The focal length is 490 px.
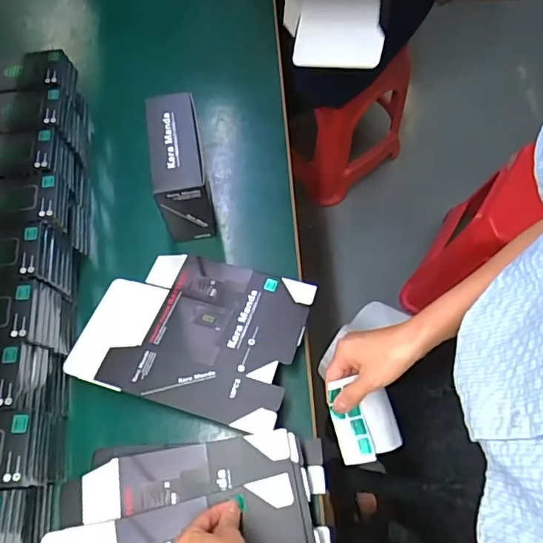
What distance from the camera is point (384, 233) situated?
8.005ft

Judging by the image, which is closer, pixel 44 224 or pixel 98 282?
pixel 44 224

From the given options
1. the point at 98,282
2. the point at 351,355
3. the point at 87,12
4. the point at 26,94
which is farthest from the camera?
the point at 87,12

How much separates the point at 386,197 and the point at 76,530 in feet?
6.570

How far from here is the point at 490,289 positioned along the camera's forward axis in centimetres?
44.3

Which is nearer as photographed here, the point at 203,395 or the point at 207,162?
the point at 203,395

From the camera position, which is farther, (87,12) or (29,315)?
(87,12)

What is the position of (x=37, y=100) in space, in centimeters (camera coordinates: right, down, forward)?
(-34.7, -25.3, 69.4)

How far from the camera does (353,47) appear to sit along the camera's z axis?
0.828 meters

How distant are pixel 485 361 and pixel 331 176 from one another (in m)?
1.134

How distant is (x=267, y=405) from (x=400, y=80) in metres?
1.088

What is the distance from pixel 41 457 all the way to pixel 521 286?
0.540 meters

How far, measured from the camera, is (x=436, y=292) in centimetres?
122.6

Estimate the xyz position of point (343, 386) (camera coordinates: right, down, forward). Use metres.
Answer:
(0.079, 0.127, 0.560)

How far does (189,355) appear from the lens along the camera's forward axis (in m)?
0.659

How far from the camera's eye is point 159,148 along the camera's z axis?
644 millimetres

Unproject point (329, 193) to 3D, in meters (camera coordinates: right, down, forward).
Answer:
(0.181, -0.248, 1.552)

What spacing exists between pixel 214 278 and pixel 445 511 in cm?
40.2

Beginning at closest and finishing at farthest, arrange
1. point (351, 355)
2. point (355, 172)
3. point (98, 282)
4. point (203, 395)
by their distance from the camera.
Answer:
1. point (351, 355)
2. point (203, 395)
3. point (98, 282)
4. point (355, 172)

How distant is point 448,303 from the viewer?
51.2 centimetres

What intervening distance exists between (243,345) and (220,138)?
0.373 metres

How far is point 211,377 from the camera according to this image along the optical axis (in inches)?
25.28

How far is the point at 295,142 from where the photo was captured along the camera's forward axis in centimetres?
131.7
